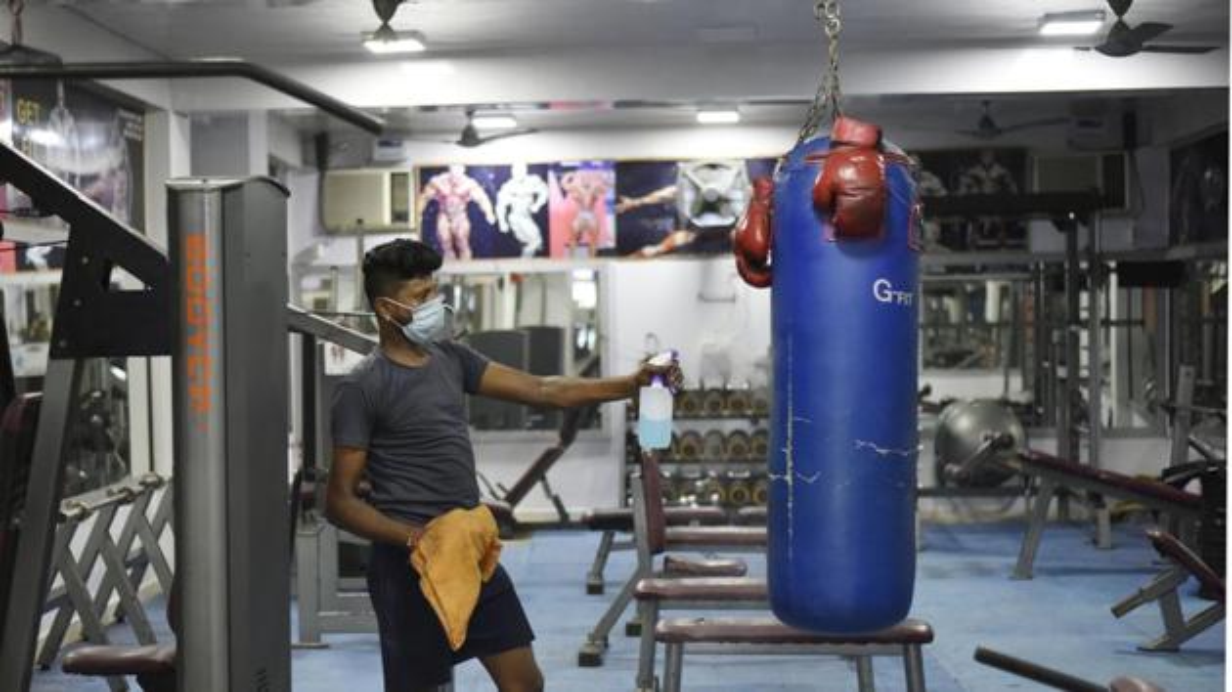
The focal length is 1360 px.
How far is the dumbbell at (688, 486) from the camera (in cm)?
932.8
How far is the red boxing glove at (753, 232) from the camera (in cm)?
339.5
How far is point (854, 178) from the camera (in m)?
3.127
